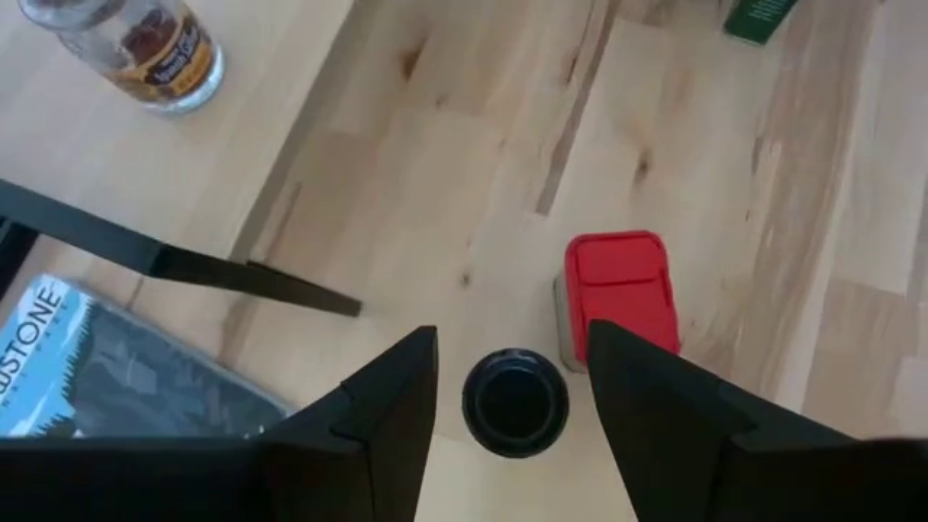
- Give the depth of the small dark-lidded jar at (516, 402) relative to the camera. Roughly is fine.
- 7 in
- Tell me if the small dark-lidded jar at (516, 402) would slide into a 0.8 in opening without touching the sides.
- No
